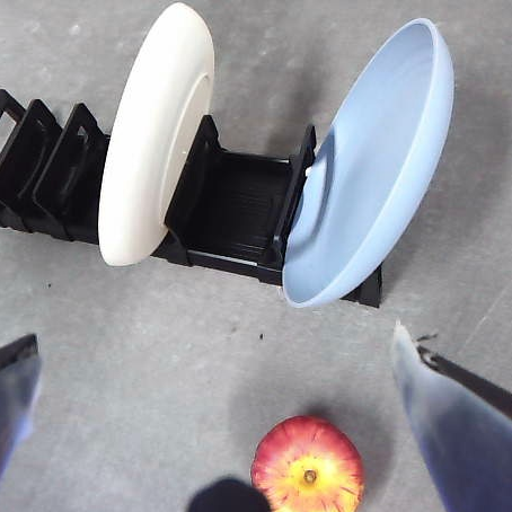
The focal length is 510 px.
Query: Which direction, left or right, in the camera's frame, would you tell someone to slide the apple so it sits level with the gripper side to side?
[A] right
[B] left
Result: B
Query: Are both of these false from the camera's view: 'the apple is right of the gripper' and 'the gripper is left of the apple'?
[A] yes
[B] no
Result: B
